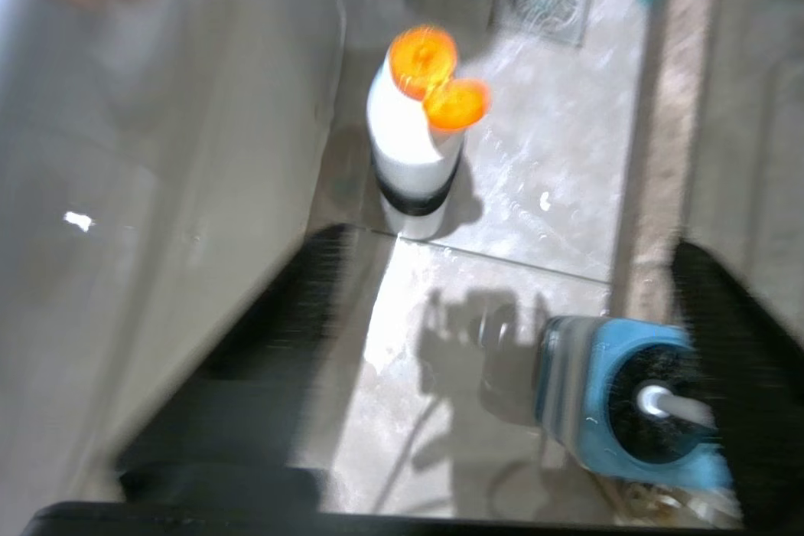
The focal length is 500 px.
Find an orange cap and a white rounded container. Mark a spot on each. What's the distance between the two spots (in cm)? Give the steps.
Orange cap: pixel (455, 102), depth ≈ 22.3 cm
White rounded container: pixel (424, 105), depth ≈ 23.4 cm
Gap across the image ≈ 1.5 cm
Depth gap = 23.4 - 22.3 = 1.1 cm
Distance = √(gap across the image² + depth gap²) = √(1.5² + 1.1²) = 1.9 cm
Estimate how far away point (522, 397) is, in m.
0.49
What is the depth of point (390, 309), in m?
0.49
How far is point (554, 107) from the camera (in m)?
0.52
